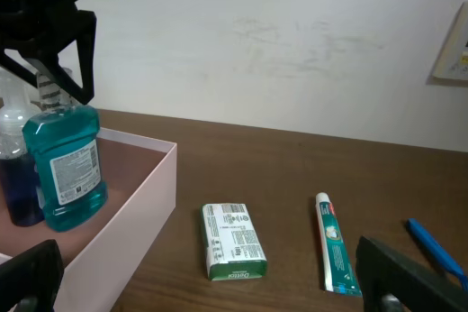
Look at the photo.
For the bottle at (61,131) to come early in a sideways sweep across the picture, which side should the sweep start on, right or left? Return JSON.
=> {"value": "left"}
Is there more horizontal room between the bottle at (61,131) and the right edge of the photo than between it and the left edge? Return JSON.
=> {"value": "yes"}
